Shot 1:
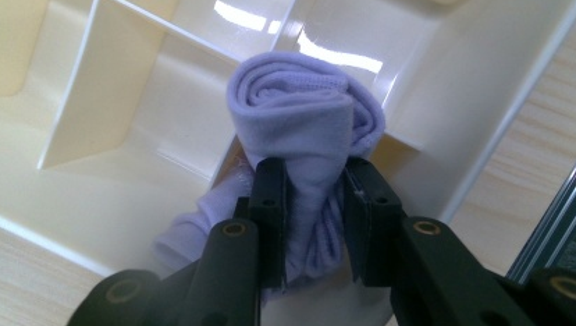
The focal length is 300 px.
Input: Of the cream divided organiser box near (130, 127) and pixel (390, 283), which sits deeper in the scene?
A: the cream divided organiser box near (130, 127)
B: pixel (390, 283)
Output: A
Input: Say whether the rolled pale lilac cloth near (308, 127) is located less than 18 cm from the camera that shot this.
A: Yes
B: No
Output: A
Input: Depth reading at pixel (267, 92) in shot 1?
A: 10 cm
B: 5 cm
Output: A
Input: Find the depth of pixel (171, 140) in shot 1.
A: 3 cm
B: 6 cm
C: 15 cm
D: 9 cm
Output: C
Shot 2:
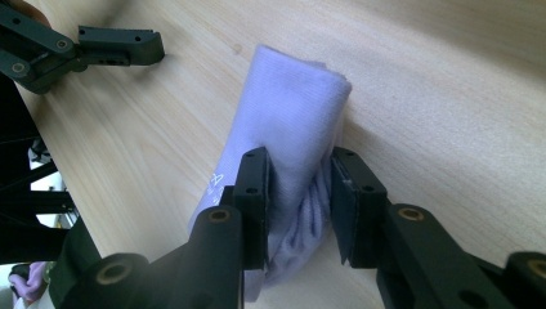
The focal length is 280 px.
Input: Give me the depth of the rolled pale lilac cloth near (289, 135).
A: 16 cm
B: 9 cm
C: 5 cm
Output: B
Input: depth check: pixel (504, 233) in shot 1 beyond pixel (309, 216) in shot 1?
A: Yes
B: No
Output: A
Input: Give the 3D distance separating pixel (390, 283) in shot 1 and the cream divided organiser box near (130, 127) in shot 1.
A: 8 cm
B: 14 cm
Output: B
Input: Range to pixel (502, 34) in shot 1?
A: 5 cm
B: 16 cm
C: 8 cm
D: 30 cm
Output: C
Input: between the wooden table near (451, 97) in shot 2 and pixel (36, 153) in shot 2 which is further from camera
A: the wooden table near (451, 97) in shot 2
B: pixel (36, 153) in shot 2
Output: B
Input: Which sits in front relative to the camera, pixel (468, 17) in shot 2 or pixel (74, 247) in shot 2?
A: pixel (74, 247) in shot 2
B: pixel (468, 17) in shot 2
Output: B
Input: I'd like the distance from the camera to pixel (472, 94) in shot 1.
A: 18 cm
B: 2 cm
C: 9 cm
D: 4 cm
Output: C
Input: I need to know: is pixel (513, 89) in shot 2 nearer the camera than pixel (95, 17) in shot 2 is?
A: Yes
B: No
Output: A
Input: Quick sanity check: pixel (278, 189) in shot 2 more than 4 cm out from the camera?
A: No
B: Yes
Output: B
